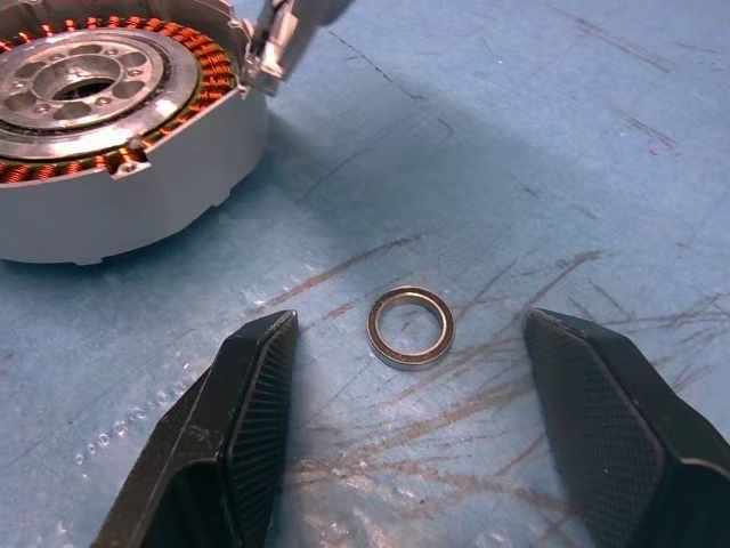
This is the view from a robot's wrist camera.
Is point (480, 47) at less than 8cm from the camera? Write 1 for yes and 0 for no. 0
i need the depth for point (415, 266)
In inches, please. About 4.6in.
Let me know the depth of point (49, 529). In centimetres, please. About 8.3cm.
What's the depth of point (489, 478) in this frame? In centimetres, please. About 8.7cm.
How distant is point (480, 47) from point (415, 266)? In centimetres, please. About 11.4cm.
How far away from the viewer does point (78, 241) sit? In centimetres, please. About 10.3cm.
